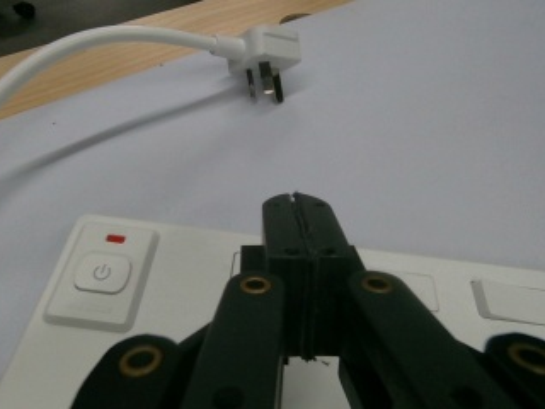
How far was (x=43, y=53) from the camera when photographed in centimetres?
14.9

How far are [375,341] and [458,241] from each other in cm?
14.0

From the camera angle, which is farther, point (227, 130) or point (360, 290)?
point (227, 130)

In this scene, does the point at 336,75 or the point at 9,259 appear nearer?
the point at 9,259

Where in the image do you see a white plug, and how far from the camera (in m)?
[264,58], 0.205 m

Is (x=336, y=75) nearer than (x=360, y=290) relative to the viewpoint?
No

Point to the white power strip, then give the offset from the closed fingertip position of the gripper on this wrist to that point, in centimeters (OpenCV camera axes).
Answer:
(174, 290), offset (-3.7, 2.2, 1.1)

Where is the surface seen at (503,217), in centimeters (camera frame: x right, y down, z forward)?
(11.7, 0.7, 19.2)

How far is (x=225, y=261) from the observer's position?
13.3 centimetres

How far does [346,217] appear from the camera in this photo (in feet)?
0.60

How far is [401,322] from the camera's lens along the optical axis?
62mm

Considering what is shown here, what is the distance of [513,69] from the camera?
275mm

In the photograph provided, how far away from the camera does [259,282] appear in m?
0.07

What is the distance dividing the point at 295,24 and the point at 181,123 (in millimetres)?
137

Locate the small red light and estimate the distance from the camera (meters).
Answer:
(114, 239), 0.131 meters

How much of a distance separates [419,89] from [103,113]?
0.657 ft

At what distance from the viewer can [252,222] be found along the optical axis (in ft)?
0.57

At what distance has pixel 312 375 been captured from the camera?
102mm

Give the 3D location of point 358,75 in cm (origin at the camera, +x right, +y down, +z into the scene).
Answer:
(5.7, -8.6, 25.1)

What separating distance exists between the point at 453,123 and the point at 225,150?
0.14m
